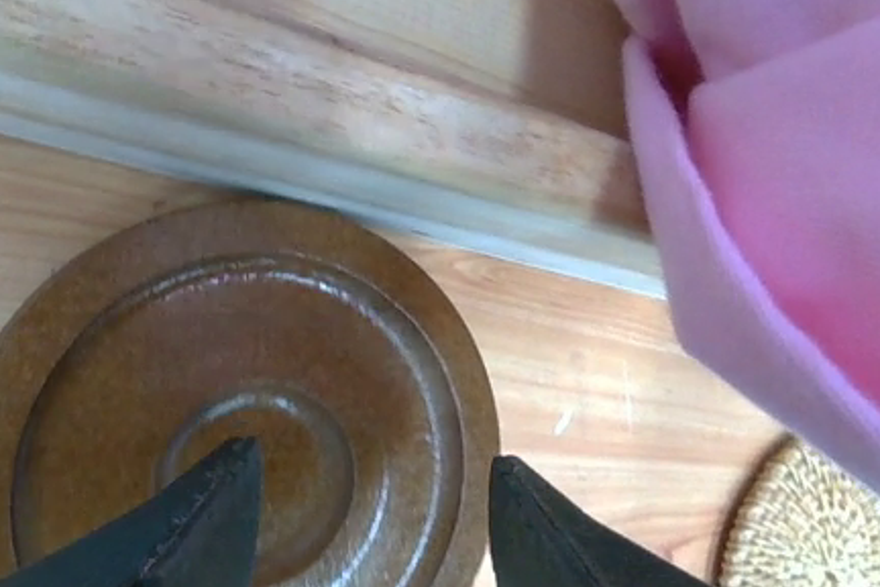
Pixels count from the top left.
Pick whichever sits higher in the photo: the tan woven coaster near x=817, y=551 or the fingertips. The fingertips
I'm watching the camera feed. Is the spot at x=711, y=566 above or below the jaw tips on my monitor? Below
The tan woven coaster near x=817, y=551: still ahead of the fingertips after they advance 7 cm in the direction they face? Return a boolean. False
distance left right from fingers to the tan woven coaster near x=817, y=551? Right by 13.9 cm
